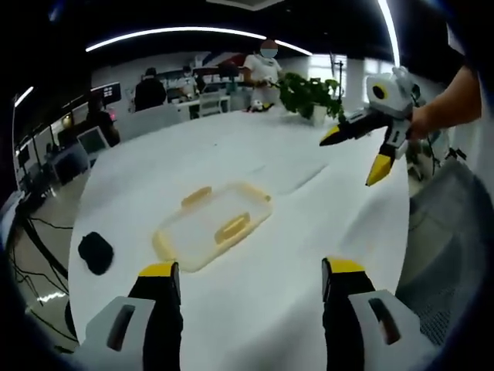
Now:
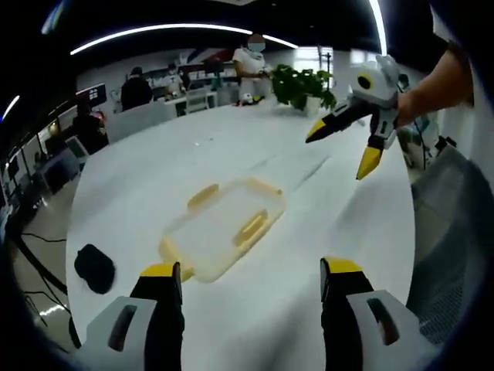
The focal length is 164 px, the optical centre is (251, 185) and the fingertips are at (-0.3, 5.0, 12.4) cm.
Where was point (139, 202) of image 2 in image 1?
[141, 199]
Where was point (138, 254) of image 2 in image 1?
[135, 244]
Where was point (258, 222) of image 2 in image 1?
[239, 224]
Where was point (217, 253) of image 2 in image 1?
[202, 248]
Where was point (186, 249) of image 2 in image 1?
[176, 243]
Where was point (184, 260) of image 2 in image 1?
[172, 252]
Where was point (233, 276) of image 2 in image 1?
[213, 270]
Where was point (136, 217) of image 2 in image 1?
[137, 212]
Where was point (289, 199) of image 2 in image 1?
[277, 204]
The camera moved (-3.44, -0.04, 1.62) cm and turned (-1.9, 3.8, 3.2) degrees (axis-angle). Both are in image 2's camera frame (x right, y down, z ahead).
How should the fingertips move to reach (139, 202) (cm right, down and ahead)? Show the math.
Same point in image 1: (141, 199)
Lens distortion: too large to triangulate
Depth: about 26.3 cm
Right of the camera: about -21.6 cm
Down from the camera: about 3.4 cm
Offset = (right, down, depth) - fingertips = (-21.6, 3.4, 26.3) - (-0.3, 5.0, 12.4) = (-21.3, -1.6, 13.9) cm
Between the fingers? no
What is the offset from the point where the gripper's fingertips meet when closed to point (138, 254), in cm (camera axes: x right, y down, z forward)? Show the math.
Same point in image 1: (135, 244)
Lens distortion: too large to triangulate
Depth: about 17.5 cm
Right of the camera: about -15.8 cm
Down from the camera: about 9.7 cm
Offset = (right, down, depth) - fingertips = (-15.8, 9.7, 17.5) - (-0.3, 5.0, 12.4) = (-15.5, 4.7, 5.1) cm
Between the fingers? no
